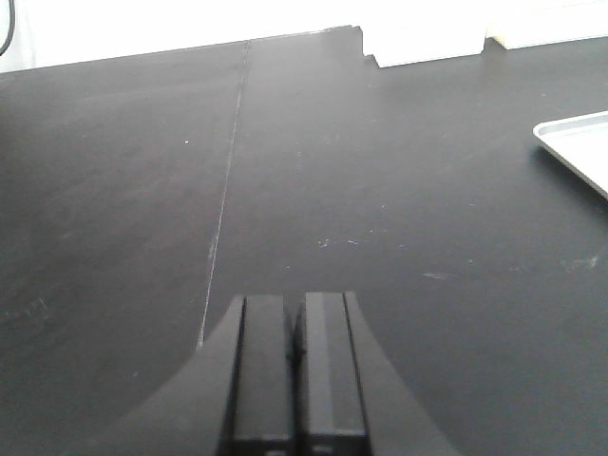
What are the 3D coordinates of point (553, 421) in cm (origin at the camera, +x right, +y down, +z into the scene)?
(11.5, 9.6, 20.9)

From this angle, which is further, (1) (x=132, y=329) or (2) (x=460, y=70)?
(2) (x=460, y=70)

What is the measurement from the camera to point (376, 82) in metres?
0.552

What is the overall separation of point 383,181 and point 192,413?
1.075 ft

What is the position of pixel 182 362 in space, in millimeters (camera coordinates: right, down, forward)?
(-63, 86, 260)

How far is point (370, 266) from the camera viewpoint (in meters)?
0.304

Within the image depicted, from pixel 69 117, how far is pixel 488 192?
49.6 cm

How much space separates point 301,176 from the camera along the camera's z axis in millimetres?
404

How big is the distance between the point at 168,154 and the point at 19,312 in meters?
0.211

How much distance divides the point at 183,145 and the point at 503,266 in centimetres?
32.5

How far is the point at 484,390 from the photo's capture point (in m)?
0.225

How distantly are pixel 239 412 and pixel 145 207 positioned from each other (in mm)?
340

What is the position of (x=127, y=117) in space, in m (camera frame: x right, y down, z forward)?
(-0.202, -0.110, 0.560)

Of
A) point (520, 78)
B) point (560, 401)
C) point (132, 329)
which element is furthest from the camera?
point (520, 78)

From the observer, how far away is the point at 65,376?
10.28 inches

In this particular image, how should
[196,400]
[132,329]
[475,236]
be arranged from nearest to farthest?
[196,400]
[132,329]
[475,236]

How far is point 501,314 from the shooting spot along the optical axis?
0.260 meters

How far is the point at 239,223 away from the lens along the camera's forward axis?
0.360m

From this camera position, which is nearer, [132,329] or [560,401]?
[560,401]

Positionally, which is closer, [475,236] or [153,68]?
[475,236]

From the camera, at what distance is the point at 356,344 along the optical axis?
0.092 m

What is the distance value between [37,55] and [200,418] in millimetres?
857

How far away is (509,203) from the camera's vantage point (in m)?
0.338
